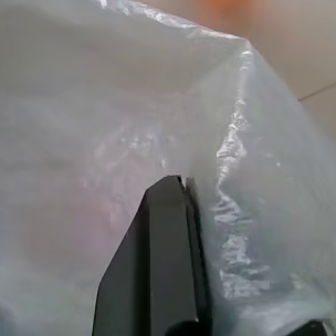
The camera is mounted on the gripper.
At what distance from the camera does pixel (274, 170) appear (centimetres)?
8.5cm.

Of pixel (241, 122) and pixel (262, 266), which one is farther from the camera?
Pixel (241, 122).

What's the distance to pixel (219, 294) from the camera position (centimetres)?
6.5cm.

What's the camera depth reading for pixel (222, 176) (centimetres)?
8.1cm.

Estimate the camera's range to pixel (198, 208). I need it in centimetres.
8.0cm.

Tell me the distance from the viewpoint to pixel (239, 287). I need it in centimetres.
6.5cm.

